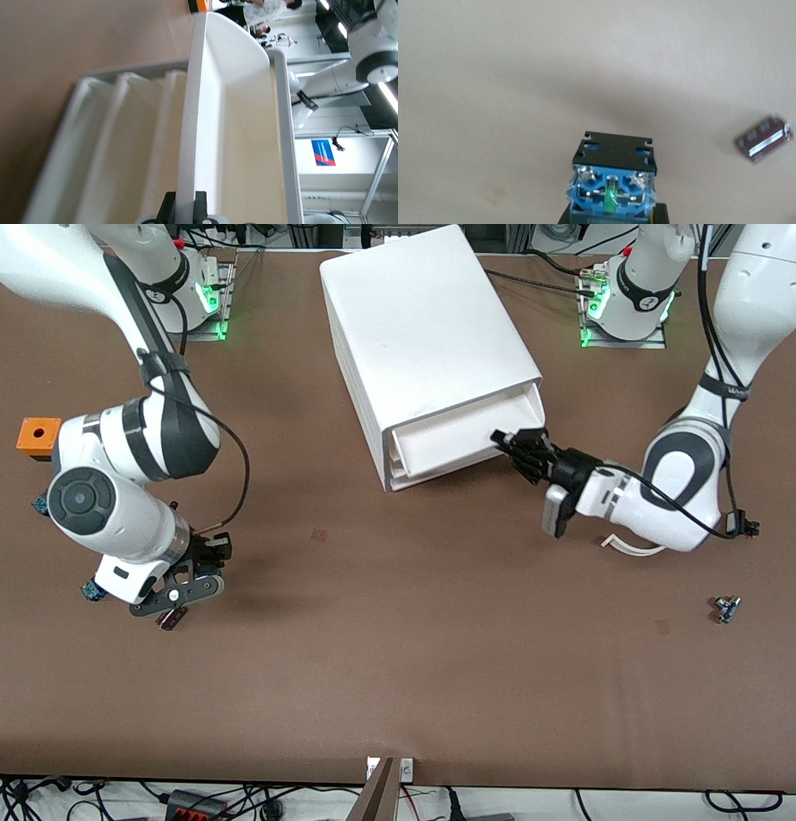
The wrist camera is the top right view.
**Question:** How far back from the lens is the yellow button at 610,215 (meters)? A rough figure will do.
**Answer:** ~0.13 m

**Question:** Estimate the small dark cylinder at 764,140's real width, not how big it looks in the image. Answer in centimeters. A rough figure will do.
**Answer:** ~3 cm

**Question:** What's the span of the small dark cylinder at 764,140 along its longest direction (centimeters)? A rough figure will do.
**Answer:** ~6 cm

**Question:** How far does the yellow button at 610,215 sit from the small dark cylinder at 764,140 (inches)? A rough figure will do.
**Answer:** ~9 in

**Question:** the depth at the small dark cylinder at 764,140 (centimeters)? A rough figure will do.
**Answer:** ~31 cm

